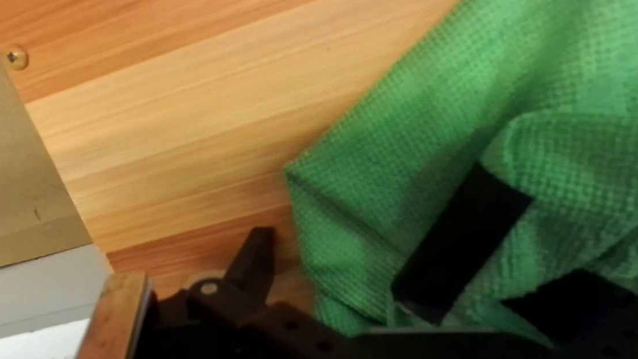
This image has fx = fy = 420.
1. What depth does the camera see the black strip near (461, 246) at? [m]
0.123 m
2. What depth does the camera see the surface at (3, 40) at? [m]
0.140 m
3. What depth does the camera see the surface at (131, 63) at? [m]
0.137 m
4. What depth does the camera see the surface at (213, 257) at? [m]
0.157 m
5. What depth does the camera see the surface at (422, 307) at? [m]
0.130 m
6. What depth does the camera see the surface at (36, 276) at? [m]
0.253 m
